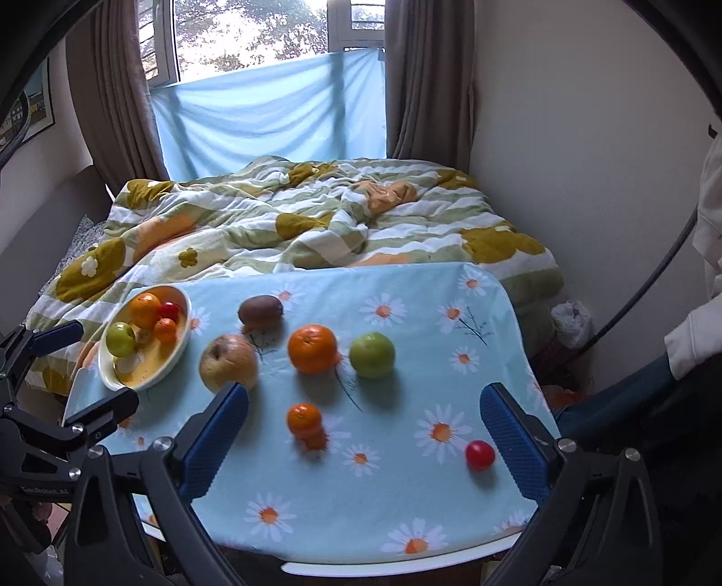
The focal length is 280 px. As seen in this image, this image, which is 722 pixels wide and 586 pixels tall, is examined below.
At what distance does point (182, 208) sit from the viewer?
30.81 inches

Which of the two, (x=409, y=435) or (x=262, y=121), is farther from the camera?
(x=262, y=121)

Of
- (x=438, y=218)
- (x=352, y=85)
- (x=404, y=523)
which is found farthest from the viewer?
(x=352, y=85)

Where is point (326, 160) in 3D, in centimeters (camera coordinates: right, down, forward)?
(-20.3, -84.7, 142.9)

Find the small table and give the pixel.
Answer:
(406, 561)

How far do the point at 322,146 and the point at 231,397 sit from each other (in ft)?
5.236

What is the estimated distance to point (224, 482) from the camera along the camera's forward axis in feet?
0.747

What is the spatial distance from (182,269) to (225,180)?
0.639 metres

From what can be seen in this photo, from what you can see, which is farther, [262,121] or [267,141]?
[267,141]

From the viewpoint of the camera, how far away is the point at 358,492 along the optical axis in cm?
23.0

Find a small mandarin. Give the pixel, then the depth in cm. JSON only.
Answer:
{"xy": [305, 417], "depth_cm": 25.5}

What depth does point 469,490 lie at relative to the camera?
222mm

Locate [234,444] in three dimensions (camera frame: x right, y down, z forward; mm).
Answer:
(-143, 153, 259)

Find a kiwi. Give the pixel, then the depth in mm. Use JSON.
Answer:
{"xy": [261, 310], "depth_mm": 346}

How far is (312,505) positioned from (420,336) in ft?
0.797

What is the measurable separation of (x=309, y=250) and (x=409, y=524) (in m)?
0.589

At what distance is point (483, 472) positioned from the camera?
23.4 cm

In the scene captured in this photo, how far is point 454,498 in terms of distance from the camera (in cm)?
21.9

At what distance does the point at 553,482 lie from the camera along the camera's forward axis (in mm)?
54

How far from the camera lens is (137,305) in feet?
1.067

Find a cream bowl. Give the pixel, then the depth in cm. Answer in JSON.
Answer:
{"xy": [183, 336], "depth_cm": 31.3}

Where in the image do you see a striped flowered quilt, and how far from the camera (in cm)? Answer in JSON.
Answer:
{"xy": [293, 226], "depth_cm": 78.4}

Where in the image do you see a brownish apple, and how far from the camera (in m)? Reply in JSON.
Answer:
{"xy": [229, 363], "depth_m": 0.261}
